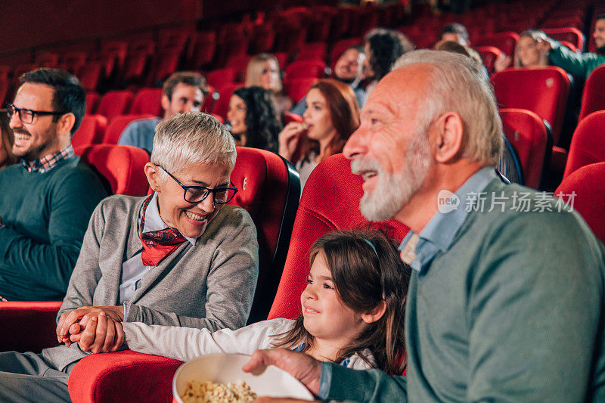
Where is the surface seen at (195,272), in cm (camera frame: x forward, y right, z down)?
(114, -23, 15)

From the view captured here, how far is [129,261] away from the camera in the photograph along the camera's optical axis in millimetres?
1196

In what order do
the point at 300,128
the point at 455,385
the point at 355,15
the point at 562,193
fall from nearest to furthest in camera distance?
1. the point at 455,385
2. the point at 562,193
3. the point at 300,128
4. the point at 355,15

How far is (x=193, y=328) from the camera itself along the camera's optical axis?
3.40 ft

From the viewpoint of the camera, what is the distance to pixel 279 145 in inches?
94.1

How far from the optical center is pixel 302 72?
14.1 ft

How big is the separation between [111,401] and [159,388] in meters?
0.09

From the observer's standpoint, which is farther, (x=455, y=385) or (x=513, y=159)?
(x=513, y=159)

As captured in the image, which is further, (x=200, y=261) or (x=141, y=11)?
(x=141, y=11)

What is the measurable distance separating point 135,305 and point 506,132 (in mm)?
1296

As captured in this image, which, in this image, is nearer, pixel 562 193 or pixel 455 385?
pixel 455 385

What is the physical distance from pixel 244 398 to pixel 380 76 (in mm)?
2014

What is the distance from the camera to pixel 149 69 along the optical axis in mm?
6328

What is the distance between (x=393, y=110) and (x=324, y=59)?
486 cm

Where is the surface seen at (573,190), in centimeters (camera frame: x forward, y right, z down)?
(88, 44, -2)

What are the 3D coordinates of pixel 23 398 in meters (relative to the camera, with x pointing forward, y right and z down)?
(1.04, -0.53, 0.38)

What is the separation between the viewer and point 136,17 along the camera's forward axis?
309 inches

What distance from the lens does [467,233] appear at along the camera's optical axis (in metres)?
0.62

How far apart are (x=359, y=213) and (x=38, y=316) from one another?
0.78 m

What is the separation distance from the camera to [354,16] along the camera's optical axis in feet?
23.3

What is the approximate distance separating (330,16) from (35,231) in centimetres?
616

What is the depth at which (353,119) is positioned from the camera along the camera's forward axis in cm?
218

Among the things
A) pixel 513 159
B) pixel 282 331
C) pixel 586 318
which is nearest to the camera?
pixel 586 318
